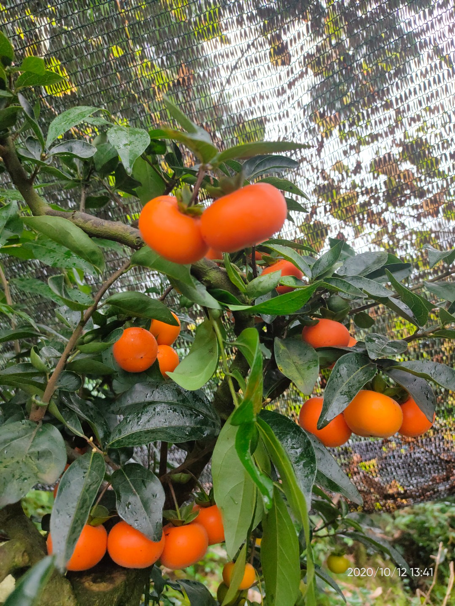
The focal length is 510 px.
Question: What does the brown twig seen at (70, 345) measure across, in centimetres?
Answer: 0.5

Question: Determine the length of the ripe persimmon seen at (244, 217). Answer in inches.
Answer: 1.5

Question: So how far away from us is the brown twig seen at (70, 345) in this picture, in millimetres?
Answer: 325

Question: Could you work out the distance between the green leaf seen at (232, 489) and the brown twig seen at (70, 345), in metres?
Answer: 0.134

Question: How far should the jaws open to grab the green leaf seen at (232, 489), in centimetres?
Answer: 2.4

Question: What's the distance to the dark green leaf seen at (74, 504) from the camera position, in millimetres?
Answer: 295

